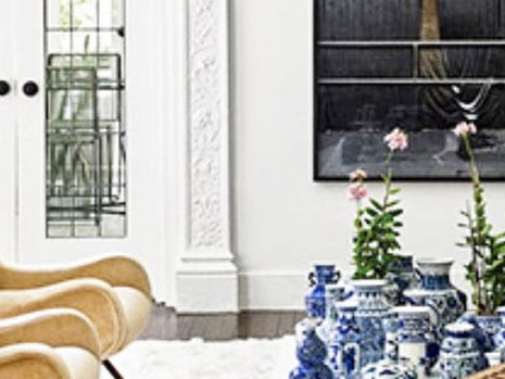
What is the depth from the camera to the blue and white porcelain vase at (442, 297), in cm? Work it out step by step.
Edges: (416, 263), (444, 330)
Real span across the view ≈ 22.2 cm
Span in the image = √((444 - 416)² + (330 - 263)²) = 73 px
Focal length ≈ 2060 px
Distance from the camera = focal length · real span / span in the image = 2060 · 22.2 / 73 = 626.5 cm
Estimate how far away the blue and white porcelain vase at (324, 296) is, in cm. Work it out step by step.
Edges: (328, 264), (318, 322)
Real span across the view ≈ 18.4 cm
Span in the image = √((328 - 318)² + (322 - 264)²) = 59 px
Distance from the camera = focal length · real span / span in the image = 2060 · 18.4 / 59 = 642.4 cm
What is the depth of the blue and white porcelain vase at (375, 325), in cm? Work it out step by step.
Edges: (367, 280), (376, 362)
Real span across the view ≈ 23.7 cm
Span in the image = √((376 - 367)² + (362 - 280)²) = 82 px
Distance from the camera = focal length · real span / span in the image = 2060 · 23.7 / 82 = 595.4 cm
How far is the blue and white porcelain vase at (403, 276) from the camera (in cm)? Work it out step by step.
Edges: (402, 254), (402, 303)
Real span across the view ≈ 15.4 cm
Span in the image = 303 - 254 = 49 px
Distance from the camera = focal length · real span / span in the image = 2060 · 15.4 / 49 = 647.4 cm
